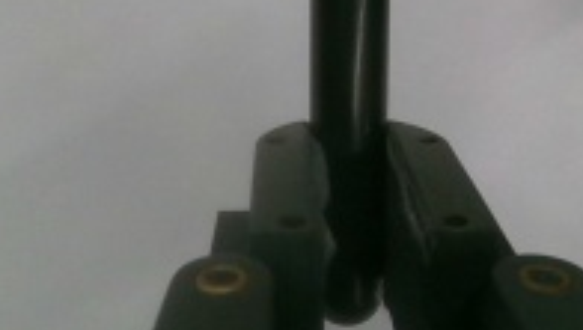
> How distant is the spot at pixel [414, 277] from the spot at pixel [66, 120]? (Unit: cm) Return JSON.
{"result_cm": 11.6}
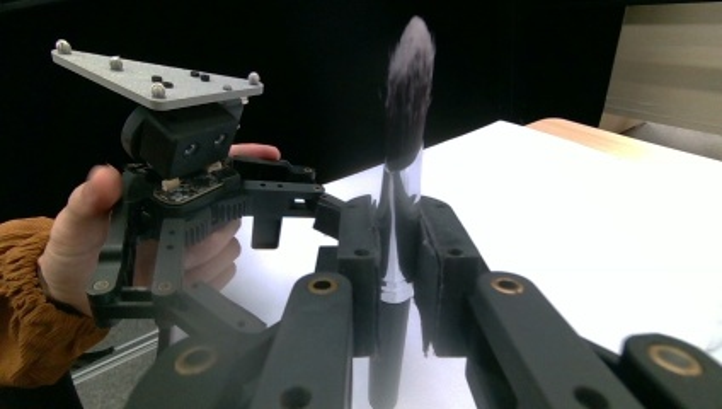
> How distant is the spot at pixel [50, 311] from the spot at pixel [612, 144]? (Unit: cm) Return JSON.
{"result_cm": 60.3}
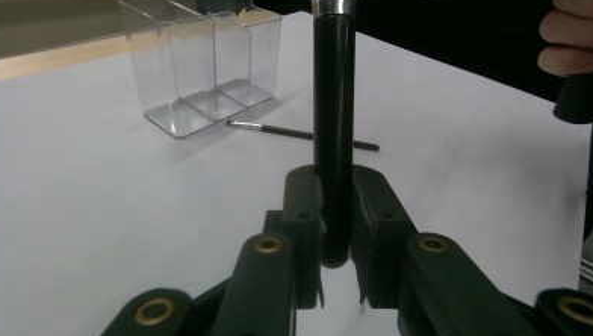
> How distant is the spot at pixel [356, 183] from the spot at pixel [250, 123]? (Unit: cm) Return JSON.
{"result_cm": 24.4}
